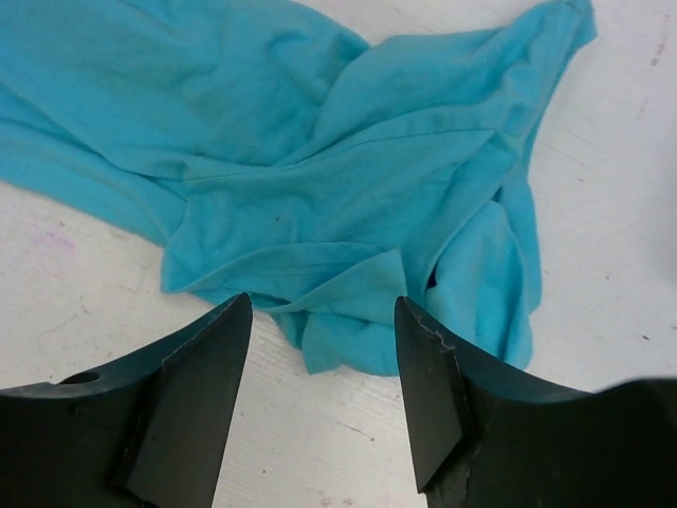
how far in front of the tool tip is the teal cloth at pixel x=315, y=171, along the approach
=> 0.111 meters
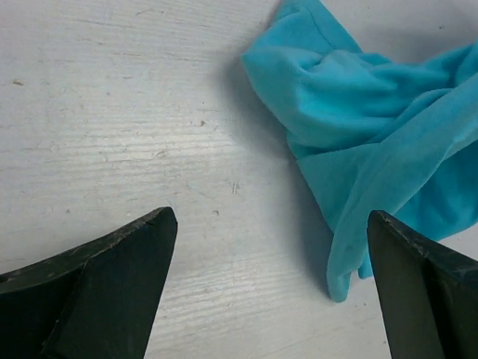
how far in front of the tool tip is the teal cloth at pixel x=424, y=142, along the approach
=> 0.051 meters
